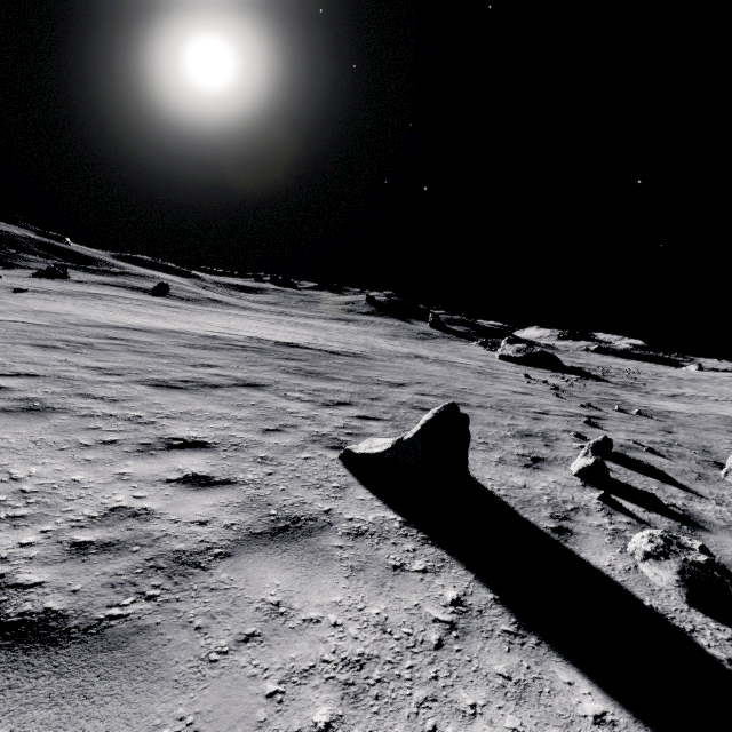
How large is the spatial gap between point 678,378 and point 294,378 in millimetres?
52373

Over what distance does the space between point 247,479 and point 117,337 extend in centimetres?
1057

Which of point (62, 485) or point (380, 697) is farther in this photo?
point (62, 485)

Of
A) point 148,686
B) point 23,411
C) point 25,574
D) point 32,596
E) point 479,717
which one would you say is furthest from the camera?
point 23,411

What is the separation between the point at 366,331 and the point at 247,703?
45.1 metres

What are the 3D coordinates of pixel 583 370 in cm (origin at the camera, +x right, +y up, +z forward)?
(2232, -41, 3750)

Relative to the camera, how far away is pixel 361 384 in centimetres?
1110

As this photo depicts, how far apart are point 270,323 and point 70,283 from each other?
2244 cm

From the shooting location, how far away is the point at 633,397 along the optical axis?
2095 cm

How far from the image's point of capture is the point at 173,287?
50844mm

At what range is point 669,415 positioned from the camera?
51.3ft

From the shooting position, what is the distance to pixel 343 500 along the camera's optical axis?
3916 mm

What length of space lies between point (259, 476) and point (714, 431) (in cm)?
1682

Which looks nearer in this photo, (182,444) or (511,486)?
(182,444)

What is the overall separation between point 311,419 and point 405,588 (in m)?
4.28

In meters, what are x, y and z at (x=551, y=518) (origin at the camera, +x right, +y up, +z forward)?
(2.25, -1.85, 4.43)

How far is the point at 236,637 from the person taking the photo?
207 cm

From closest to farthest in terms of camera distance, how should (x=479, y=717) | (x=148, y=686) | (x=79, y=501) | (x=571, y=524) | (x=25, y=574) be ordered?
(x=148, y=686)
(x=479, y=717)
(x=25, y=574)
(x=79, y=501)
(x=571, y=524)

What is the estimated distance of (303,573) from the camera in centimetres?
269

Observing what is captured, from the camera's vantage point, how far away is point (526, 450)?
7.29 metres

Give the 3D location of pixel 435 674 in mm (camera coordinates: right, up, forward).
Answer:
(392, -1747, 2074)

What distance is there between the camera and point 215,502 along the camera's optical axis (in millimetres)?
3412

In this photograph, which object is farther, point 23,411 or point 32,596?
point 23,411
